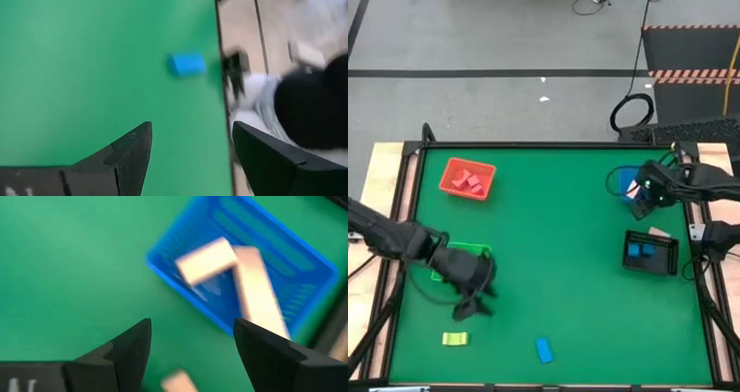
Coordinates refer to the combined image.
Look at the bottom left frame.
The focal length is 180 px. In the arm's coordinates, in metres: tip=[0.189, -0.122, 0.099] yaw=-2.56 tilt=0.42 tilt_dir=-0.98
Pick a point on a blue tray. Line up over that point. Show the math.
Blue tray: pixel (282, 273)
Spot straight below the gripper: (183, 314)
Gap right in the picture ≈ 0.115 m
Gap up in the picture ≈ 0.048 m
Picture right, in the arm's axes = (cos(yaw), sin(yaw)) = (cos(-2.56), sin(-2.56)) = (-0.836, -0.549)
Picture up, in the arm's axes = (-sin(yaw), cos(yaw)) = (0.549, -0.836)
Move = gap right * picture right + gap up * picture up = 0.115 * (-0.836, -0.549) + 0.048 * (0.549, -0.836) = (-0.070, -0.103) m
Goal = tip + move = (0.189, -0.122) + (-0.070, -0.103) = (0.119, -0.225) m
Length of the move = sqrt((-0.070)^2 + (-0.103)^2) = 0.125 m
Lined up to begin with (within 0.02 m)? 0.125 >= 0.02, so no
